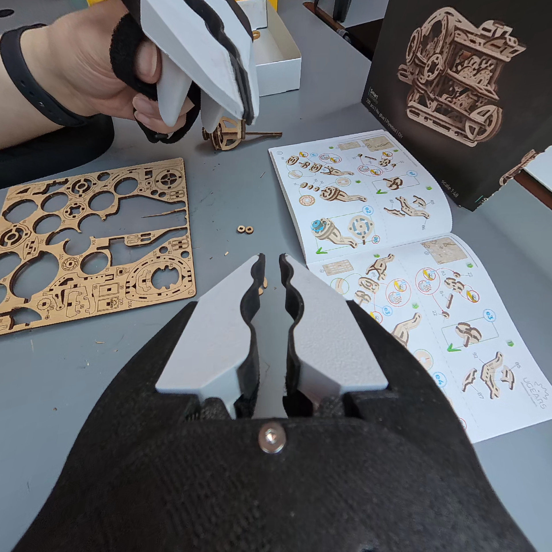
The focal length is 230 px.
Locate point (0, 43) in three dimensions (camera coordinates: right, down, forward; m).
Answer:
(-0.214, -0.181, 0.180)

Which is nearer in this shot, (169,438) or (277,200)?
(169,438)

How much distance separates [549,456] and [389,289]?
0.139 meters

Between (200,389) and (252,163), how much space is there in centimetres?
25.1

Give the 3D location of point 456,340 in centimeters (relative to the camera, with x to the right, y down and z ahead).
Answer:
(13.7, 4.9, 17.6)

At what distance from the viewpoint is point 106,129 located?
0.272m

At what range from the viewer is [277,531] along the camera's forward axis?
0.038m

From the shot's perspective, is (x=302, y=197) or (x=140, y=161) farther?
(x=140, y=161)

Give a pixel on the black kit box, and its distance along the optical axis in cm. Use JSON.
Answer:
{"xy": [463, 89], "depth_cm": 19.0}

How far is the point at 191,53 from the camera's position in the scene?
0.349 feet

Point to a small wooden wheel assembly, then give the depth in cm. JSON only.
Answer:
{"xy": [224, 136], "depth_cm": 25.9}

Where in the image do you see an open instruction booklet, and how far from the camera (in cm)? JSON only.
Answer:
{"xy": [388, 268], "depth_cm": 19.7}

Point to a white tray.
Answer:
(277,59)

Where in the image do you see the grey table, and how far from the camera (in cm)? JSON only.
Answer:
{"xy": [227, 191], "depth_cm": 24.3}

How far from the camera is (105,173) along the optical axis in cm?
25.2

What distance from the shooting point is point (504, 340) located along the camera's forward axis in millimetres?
176

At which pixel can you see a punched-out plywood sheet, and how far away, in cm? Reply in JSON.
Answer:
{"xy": [119, 258], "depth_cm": 21.1}

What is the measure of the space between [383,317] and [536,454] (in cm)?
12.2

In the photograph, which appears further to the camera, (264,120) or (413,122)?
(264,120)

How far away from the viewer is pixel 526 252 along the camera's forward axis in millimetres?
209

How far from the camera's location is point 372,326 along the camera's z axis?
0.274 feet

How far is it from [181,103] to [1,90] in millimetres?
193

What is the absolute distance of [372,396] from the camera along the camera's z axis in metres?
0.062
